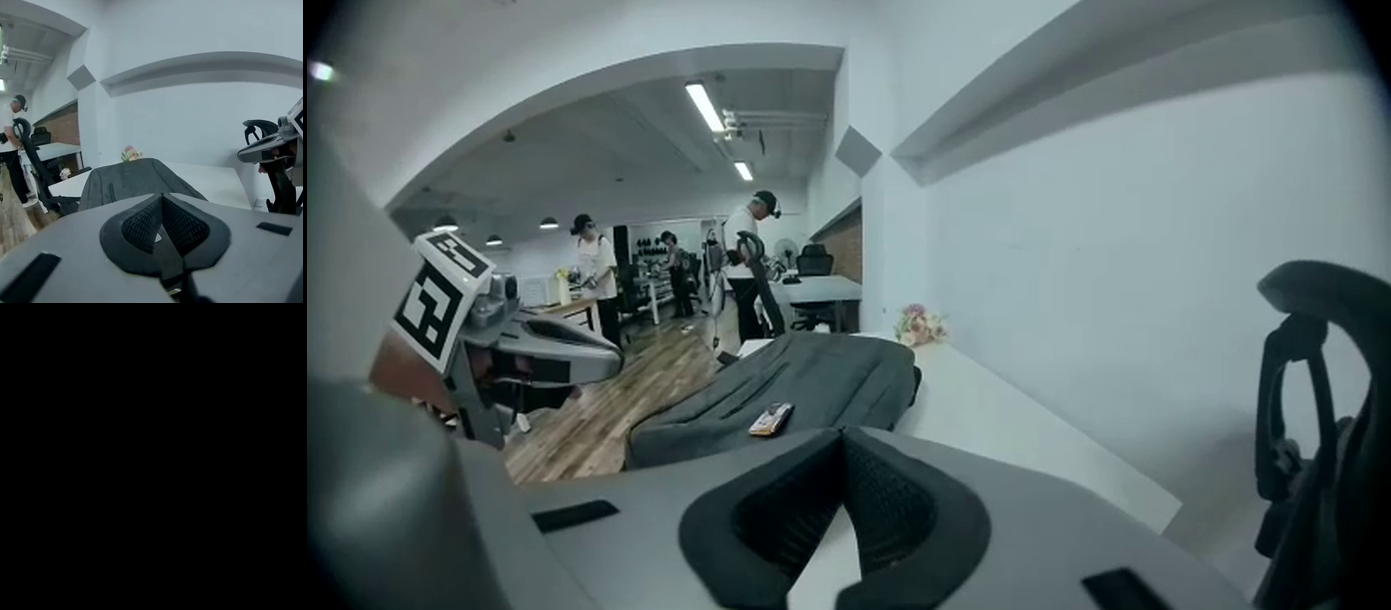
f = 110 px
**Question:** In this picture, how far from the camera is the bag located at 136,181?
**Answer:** 14.7 in

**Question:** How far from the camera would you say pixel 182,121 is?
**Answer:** 30.8 in

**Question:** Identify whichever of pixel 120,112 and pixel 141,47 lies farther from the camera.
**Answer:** pixel 120,112

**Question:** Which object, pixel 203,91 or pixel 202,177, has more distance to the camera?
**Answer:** pixel 203,91

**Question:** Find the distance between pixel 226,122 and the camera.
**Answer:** 25.0 in

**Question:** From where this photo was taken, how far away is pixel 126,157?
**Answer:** 28.4 in

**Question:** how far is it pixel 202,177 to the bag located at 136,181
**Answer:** 12.5 in

